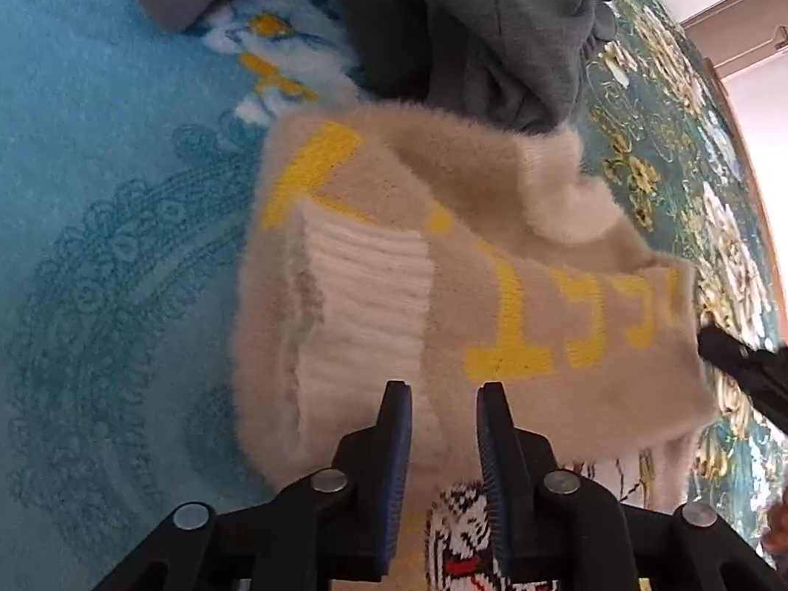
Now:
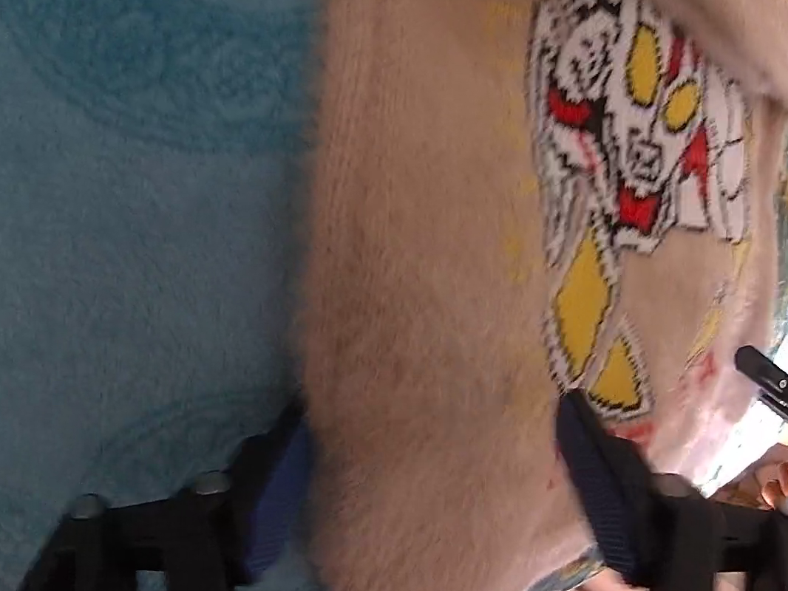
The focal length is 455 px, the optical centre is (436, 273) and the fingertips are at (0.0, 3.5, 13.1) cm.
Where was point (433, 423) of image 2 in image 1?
out of view
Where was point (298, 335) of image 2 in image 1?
out of view
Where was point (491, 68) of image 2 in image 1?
[396, 570]
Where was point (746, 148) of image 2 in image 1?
[647, 486]
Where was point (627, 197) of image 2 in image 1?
out of view
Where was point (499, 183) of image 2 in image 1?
out of view
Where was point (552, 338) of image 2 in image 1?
out of view
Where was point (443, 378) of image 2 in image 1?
out of view
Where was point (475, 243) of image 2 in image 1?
out of view
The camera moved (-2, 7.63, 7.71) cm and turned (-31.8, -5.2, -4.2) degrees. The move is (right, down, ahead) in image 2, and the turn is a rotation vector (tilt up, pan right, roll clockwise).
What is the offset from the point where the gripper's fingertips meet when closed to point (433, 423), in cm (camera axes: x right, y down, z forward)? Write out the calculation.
Match in image 1: out of view, so can't triangulate
Depth: about 13.1 cm
Right of the camera: about -0.1 cm
Down from the camera: about 4.5 cm
Offset = (right, down, depth) - fingertips = (-0.1, 4.5, 13.1) - (0.0, 3.5, 13.1) = (-0.1, 1.0, 0.0) cm
Between the fingers? yes
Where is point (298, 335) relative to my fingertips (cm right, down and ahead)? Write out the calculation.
Match in image 1: out of view, so can't triangulate
Depth: about 11.4 cm
Right of the camera = (x - centre x) * depth / focal length = (298 - 436) * 11.4 / 455 = -3.5 cm
Down from the camera = (y - centre y) * depth / focal length = (335 - 273) * 11.4 / 455 = 1.6 cm
Offset = (right, down, depth) - fingertips = (-3.5, 1.6, 11.4) - (0.0, 3.5, 13.1) = (-3.5, -1.9, -1.7) cm
Between the fingers? no
